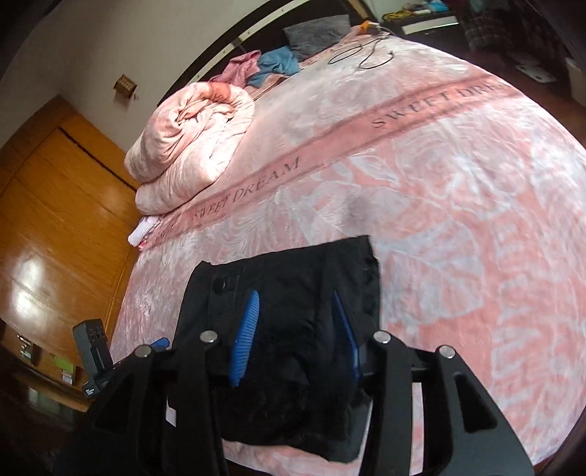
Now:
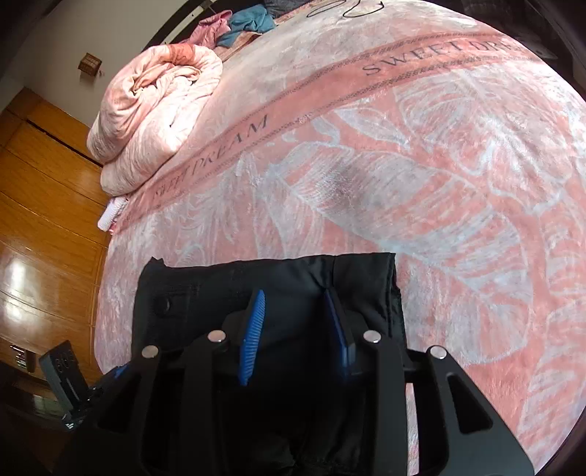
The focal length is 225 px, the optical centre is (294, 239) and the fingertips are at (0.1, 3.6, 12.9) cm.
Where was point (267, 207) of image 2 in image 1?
[300, 226]
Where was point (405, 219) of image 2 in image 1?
[392, 229]
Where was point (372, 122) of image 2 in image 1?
[375, 167]
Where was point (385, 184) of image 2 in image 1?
[381, 208]
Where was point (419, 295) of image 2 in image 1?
[401, 274]
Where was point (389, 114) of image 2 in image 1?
[387, 160]
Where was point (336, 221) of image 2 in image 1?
[348, 234]
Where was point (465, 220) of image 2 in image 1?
[432, 228]
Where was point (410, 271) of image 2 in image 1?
[394, 261]
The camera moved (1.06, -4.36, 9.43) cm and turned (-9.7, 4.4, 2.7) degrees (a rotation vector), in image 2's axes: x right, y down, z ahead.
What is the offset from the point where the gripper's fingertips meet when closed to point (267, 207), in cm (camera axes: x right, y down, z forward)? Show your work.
Match in image 1: (300, 226)
Lens distortion: small
With the camera's turn undone = (300, 226) rotated by (9.7, -4.4, -2.7) degrees = (281, 187)
Shift in y = 187 - 207 = -20 px
Pixels from centre = 187 - 239 = -52 px
Depth = (focal length · move down - pixels from centre · move ahead) / shift = (225 · (-4.36) - (-52) · 9.43) / (-20) = (-981 - (-490.36)) / (-20) = -490.64 / (-20) = 24.5 cm
Right of the camera = (x - centre x) · depth / focal length = (267 - 294) · 24.5 / 225 = -2.9 cm
Down from the camera = (y - centre y) · depth / focal length = (207 - 239) · 24.5 / 225 = -3.5 cm
From the fingertips = (right, down, depth) - fingertips = (-2.9, -3.5, 24.5) - (0.1, 3.6, 12.9) = (-3.0, -7.1, 11.6) cm
Would closing now pinch that exact spot? no
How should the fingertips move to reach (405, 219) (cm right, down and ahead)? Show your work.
Match in image 1: (392, 229)
Lens distortion: small
With the camera's turn undone = (392, 229) rotated by (9.7, -4.4, -2.7) degrees = (373, 187)
Shift in x = 373 - 405 = -32 px
Pixels from centre = 373 - 294 = 79 px
Depth = (focal length · move right - pixels from centre · move ahead) / shift = (225 · 1.06 - 79 · 9.43) / (-32) = (238.5 - 744.97) / (-32) = -506.47 / (-32) = 15.8 cm
Right of the camera ≈ 8.6 cm
Down from the camera ≈ -1.6 cm
From the fingertips = (right, down, depth) - fingertips = (8.6, -1.6, 15.8) - (0.1, 3.6, 12.9) = (8.5, -5.2, 2.9) cm
Would closing now pinch that exact spot? no
